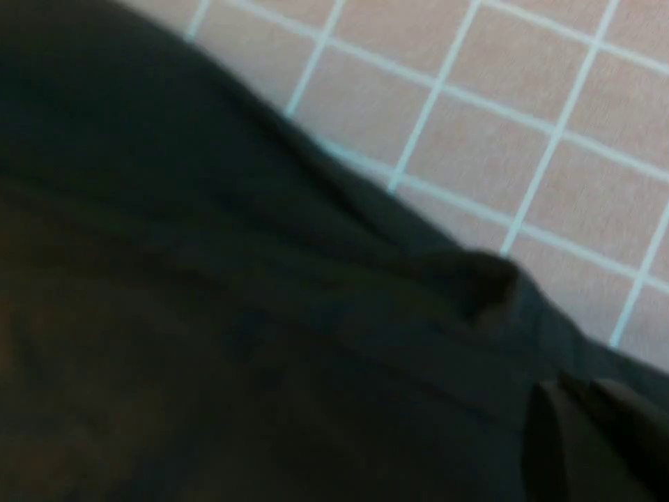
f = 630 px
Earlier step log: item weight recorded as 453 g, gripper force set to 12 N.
Prompt: What is the Euclidean distance between the dark shirt @ column 235, row 313 and the spot at column 305, row 425? Tell me briefly.
Response: roughly 4.8 centimeters

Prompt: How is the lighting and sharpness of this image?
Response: The picture is blurry, and the lower left part is very dark.

Prompt: Out of the spot at column 575, row 478 and the spot at column 263, row 351, which is closer in? Answer in a sentence.
Response: The closer one is the spot at column 575, row 478.

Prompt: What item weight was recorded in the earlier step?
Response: 453 g

Prompt: the depth at the spot at column 233, row 97? Tell me briefly.
Response: About 24.2 centimeters from the camera.

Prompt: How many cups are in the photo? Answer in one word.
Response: Zero

Prompt: Need depth of the dark shirt @ column 235, row 313 from the camera. Answer in a sentence.
Response: The depth is 23.5 centimeters.

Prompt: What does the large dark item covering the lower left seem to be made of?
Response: Fabric or cloth

